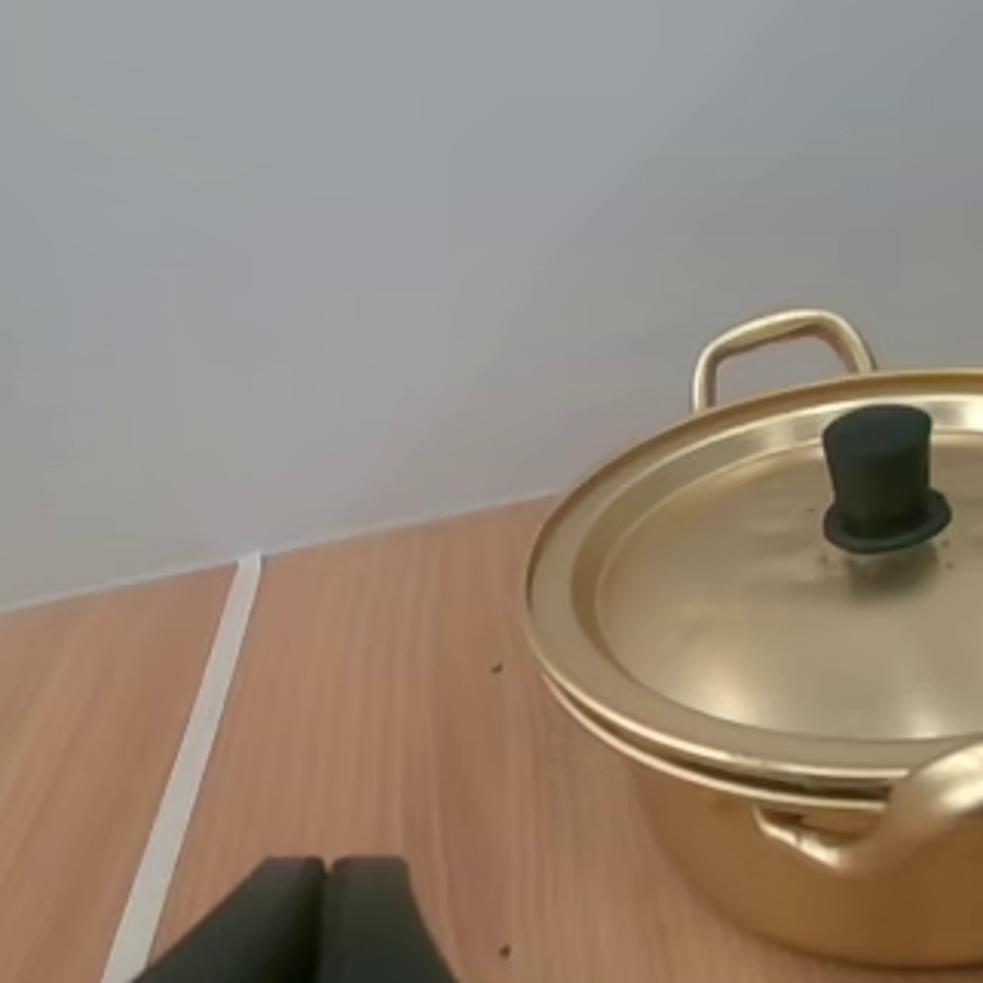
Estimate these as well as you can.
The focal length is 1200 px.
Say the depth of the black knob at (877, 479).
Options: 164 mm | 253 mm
253 mm
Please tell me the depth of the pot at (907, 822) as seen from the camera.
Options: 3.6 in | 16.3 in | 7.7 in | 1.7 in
7.7 in
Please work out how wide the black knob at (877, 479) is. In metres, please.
0.020 m
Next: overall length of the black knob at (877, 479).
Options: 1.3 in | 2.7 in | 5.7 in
1.3 in
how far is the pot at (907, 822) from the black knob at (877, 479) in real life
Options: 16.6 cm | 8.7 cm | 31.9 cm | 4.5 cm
8.7 cm
